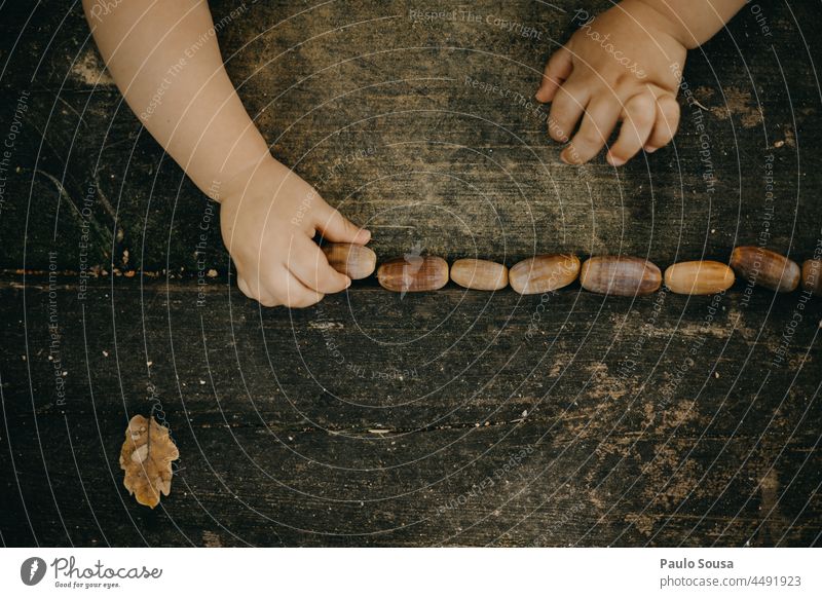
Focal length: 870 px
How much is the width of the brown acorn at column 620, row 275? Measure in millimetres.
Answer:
16
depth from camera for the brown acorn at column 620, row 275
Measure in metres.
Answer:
0.35
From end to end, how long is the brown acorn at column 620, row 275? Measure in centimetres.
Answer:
3
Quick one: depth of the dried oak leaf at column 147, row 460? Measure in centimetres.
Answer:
36
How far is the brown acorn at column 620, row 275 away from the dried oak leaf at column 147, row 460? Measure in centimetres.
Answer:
21
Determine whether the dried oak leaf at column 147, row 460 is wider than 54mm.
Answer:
no
